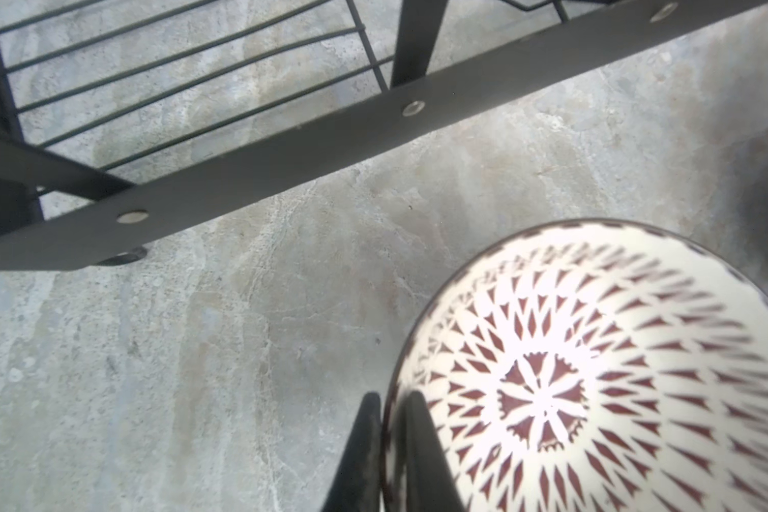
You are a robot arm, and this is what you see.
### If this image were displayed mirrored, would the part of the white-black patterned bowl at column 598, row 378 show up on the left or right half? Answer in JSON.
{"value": "left"}

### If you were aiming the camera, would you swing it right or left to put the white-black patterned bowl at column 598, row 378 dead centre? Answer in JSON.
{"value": "right"}

